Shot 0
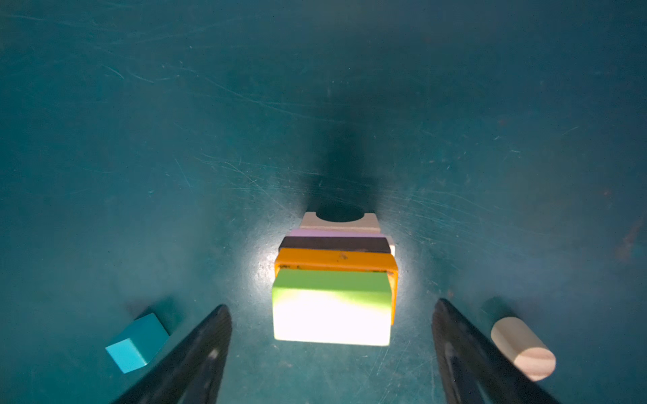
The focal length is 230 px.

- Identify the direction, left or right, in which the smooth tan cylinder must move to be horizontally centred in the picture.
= left
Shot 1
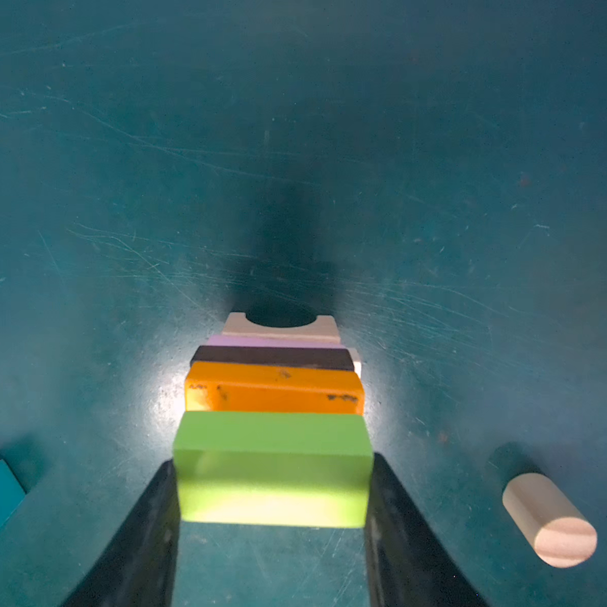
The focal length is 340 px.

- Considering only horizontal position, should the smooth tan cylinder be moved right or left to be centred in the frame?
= left
